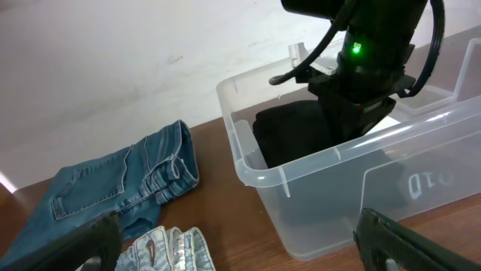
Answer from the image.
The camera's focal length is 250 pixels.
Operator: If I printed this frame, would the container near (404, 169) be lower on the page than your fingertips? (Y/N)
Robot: N
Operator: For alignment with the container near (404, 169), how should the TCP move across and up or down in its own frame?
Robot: right by 14.0 cm, down by 4.5 cm
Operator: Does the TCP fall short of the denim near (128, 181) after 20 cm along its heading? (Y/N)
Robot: Y
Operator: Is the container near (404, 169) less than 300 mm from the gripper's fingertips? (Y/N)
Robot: Y
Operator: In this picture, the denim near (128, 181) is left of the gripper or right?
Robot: left
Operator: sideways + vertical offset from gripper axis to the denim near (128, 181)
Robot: left by 19.0 cm, down by 17.6 cm
